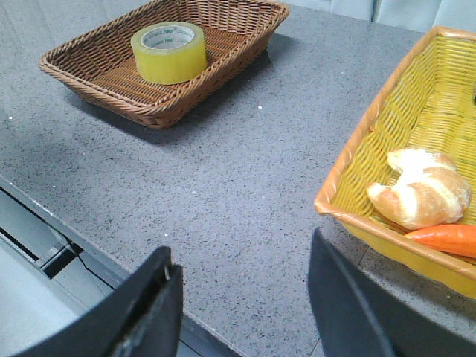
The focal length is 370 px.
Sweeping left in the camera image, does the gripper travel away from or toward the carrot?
Away from.
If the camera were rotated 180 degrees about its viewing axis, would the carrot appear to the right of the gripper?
No.
